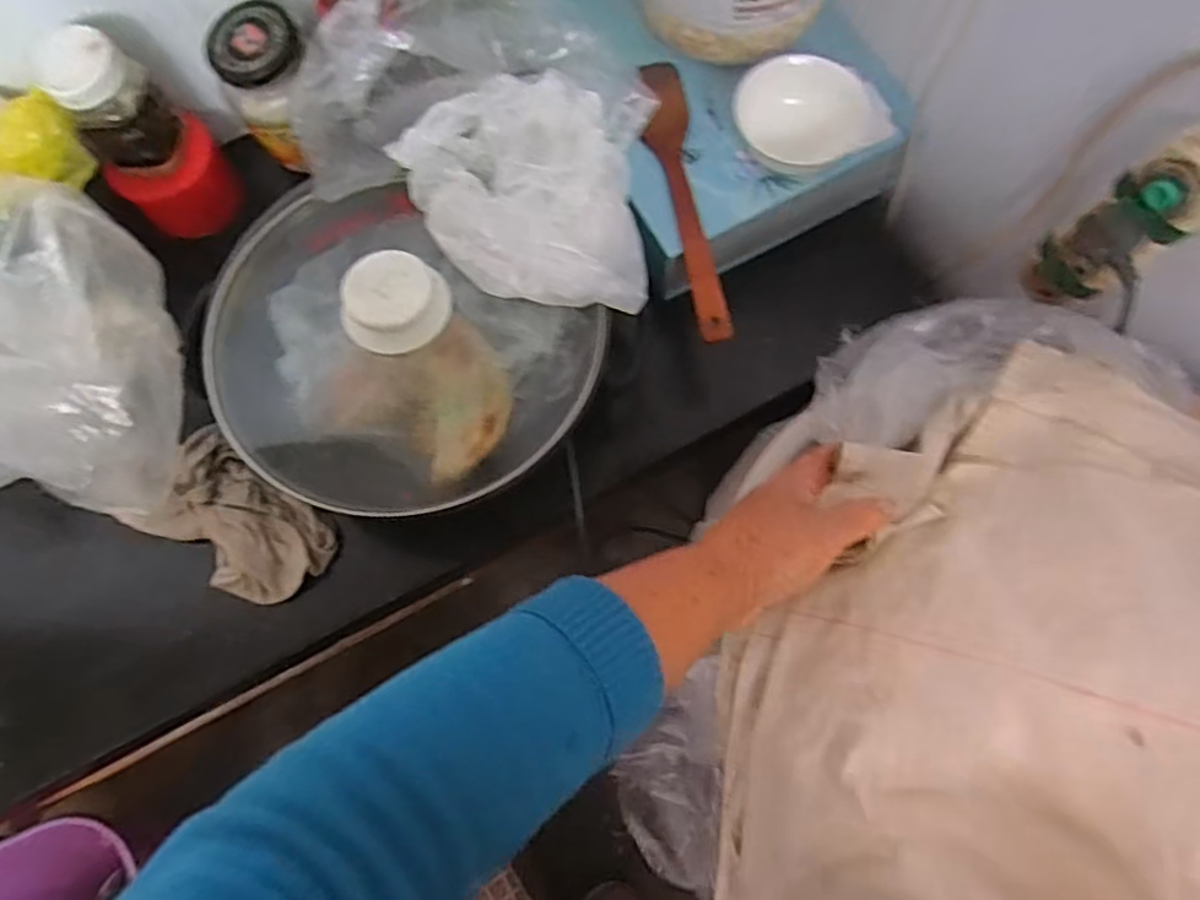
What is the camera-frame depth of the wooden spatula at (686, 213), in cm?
64.3
